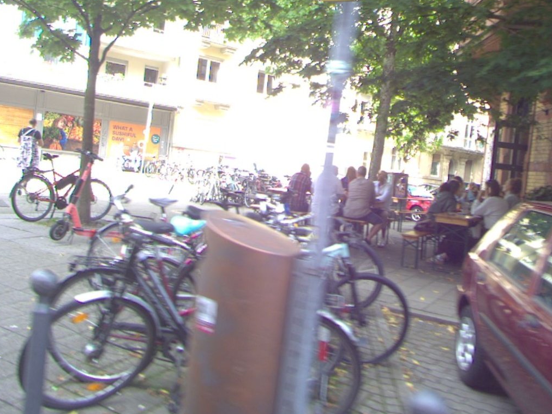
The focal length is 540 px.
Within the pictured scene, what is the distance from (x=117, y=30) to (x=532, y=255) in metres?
6.74

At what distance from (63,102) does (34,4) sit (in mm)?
20079

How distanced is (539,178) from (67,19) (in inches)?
373

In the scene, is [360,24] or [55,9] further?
[55,9]

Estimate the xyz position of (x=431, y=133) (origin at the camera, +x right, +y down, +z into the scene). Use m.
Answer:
(3.11, -1.40, 10.52)

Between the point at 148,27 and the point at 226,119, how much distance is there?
2340 cm

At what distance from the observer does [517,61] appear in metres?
4.74

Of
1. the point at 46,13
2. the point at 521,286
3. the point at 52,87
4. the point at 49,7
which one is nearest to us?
the point at 521,286

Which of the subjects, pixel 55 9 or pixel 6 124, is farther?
pixel 6 124

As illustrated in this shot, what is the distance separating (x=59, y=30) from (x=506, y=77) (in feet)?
20.5

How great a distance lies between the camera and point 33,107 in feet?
85.6

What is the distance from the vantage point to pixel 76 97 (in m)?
27.0

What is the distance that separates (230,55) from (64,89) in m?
9.97

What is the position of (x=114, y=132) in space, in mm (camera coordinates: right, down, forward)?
(-8367, -3731, 28243)

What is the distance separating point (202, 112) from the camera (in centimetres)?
3083

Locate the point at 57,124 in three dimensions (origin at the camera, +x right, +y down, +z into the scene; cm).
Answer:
(-1068, -392, 2671)

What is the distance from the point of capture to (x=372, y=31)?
1.78m

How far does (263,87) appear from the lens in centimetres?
3747

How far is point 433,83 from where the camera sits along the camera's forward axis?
5.69 metres

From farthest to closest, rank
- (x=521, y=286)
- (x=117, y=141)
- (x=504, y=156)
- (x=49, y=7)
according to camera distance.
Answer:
(x=117, y=141)
(x=504, y=156)
(x=49, y=7)
(x=521, y=286)

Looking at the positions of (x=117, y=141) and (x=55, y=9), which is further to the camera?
(x=117, y=141)

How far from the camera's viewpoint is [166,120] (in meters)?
29.7

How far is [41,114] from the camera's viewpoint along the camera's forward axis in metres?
26.3
